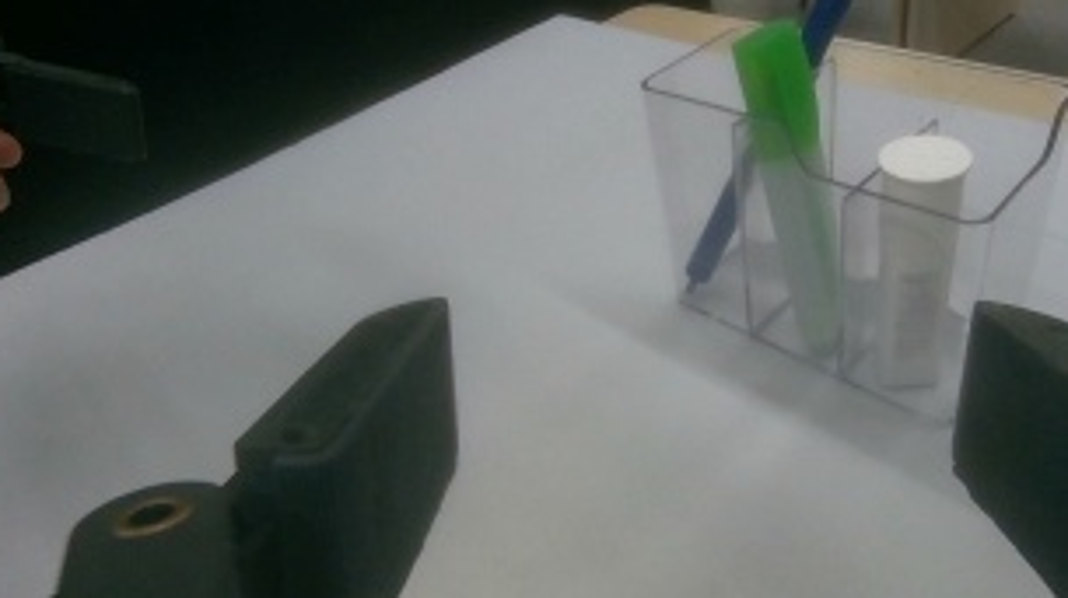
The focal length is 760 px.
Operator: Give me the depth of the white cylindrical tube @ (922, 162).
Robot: 22.4 centimeters or so.
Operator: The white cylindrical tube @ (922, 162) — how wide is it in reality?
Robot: Best guess: 2.2 centimeters.
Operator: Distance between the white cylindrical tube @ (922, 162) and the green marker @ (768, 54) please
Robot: approx 5.8 centimeters
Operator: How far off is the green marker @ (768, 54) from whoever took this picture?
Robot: The depth is 23.7 centimeters.
